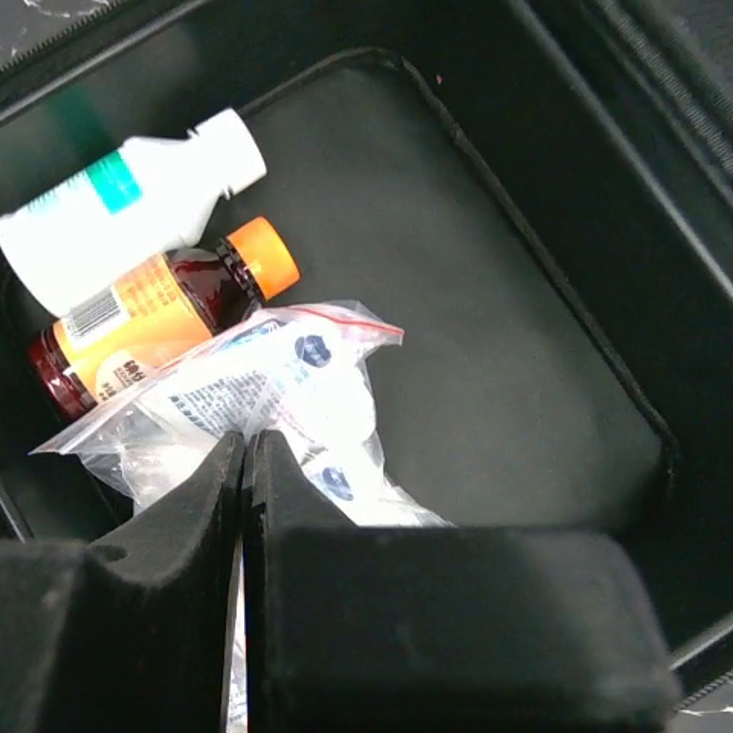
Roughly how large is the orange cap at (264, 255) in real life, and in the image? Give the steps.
True size ≈ 2.7 cm
Edge pixels: (246, 225), (285, 287)
Size in the image = √((285 − 246)² + (287 − 225)²) = 73 px
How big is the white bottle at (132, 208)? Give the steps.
True size ≈ 9.9 cm
Edge pixels: (21, 277), (251, 136)
Size in the image = √((251 − 21)² + (277 − 136)²) = 270 px
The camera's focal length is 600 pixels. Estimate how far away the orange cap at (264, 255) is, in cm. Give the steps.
Distance = focal length × true size ÷ size in the image = 600 × 2.7 ÷ 73 = 22.2 cm
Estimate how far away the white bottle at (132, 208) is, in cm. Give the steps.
Distance = focal length × true size ÷ size in the image = 600 × 9.9 ÷ 270 = 22.0 cm
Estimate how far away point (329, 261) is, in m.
0.253
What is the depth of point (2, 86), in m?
0.181
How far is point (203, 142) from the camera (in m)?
0.226
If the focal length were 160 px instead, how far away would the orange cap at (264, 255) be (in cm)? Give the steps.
Distance = focal length × true size ÷ size in the image = 160 × 2.7 ÷ 73 = 5.9 cm
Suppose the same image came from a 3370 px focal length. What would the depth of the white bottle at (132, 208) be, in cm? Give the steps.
Distance = focal length × true size ÷ size in the image = 3370 × 9.9 ÷ 270 = 123.6 cm
